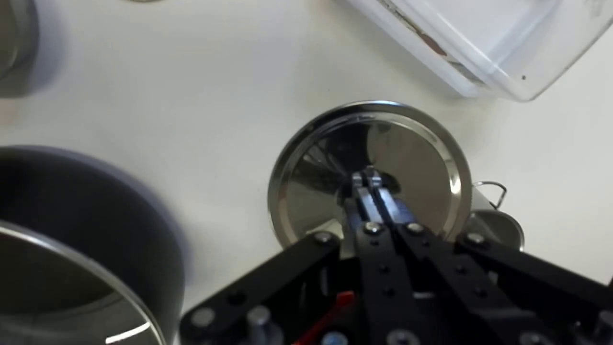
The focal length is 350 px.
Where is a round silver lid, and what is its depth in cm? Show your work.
Pixel: (380, 134)
Opposite edges: (268, 194), (465, 160)
Size in the image = sqrt((465 - 268)**2 + (194 - 160)**2) = 200 px
Physical size ~ 10.5 cm
Depth = focal length * physical size / size in the image = 350 * 10.5 / 200 = 18.4 cm
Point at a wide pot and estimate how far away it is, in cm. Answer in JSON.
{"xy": [92, 286], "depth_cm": 34.1}
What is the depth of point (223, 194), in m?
0.317
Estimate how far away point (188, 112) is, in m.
0.280
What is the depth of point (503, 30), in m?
0.262
